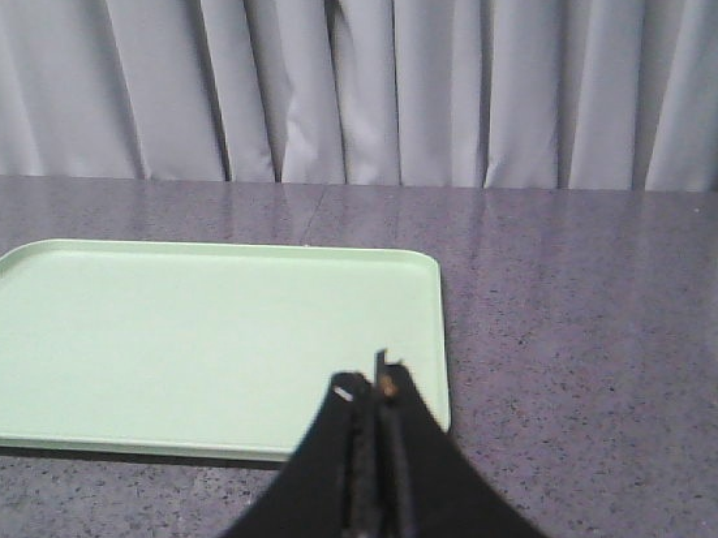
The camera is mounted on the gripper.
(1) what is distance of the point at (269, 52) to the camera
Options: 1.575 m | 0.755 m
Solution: 0.755 m
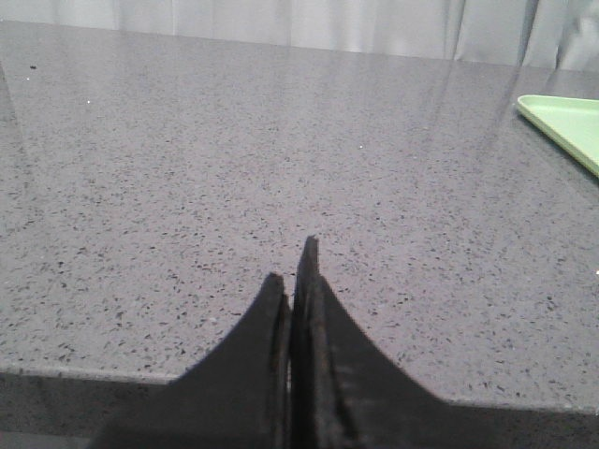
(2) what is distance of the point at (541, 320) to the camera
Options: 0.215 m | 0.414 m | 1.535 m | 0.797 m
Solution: 0.215 m
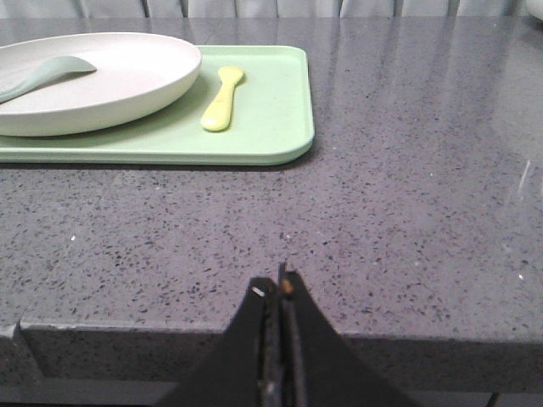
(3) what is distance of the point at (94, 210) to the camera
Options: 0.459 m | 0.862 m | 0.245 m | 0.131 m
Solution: 0.245 m
